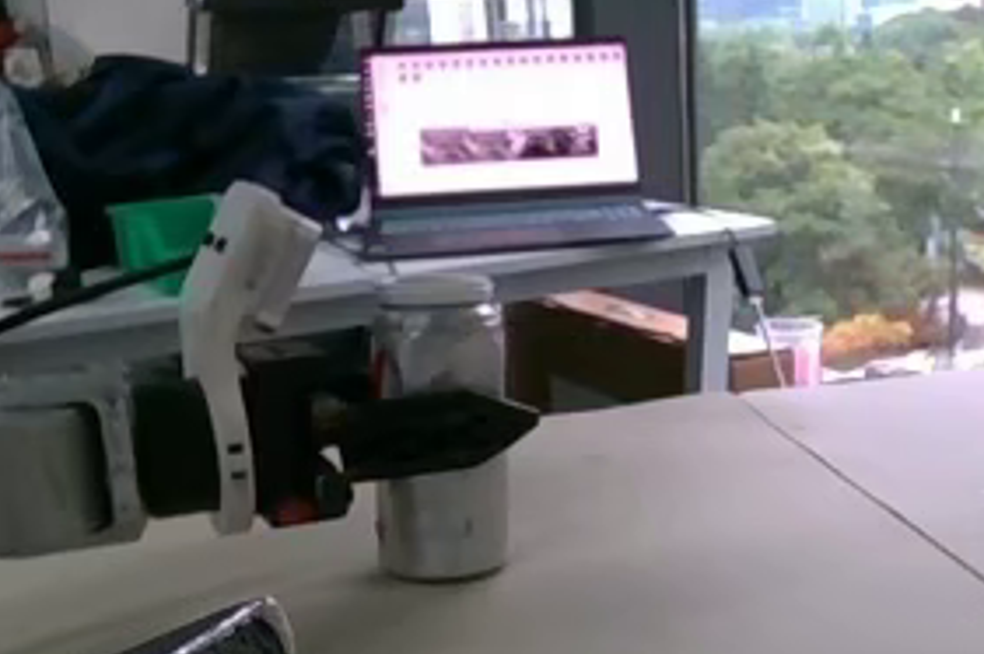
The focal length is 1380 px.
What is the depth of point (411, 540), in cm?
51.7
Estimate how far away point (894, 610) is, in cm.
50.1
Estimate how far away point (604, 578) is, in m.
0.533
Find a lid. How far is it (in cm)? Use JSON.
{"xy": [435, 285], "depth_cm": 50.0}
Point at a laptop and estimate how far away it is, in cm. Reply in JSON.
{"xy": [499, 141], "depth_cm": 164.8}
